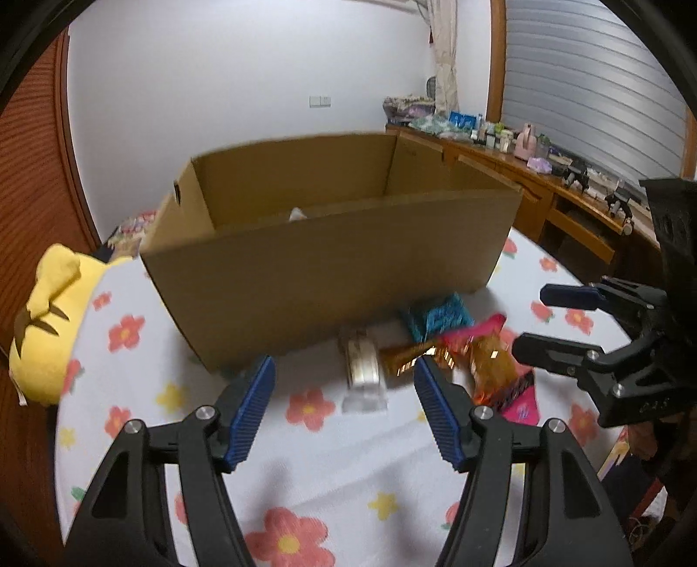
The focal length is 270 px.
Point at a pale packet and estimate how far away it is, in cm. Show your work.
Position in the image: (364, 375)
Endpoints: (346, 372), (383, 373)
Apparent size = √((383 − 346)² + (373 − 372)²) = 37 px
Actual size ≈ 2.7 cm
Depth = focal length × actual size ÷ apparent size = 270 × 2.7 ÷ 37 = 19.7 cm
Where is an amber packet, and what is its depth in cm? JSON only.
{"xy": [488, 367], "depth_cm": 17.4}
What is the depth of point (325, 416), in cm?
17.6
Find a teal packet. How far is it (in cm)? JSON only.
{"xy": [438, 316], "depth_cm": 23.0}
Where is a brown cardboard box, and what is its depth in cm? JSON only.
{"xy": [331, 271], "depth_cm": 17.2}
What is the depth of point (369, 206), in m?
0.148
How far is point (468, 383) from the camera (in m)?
0.195
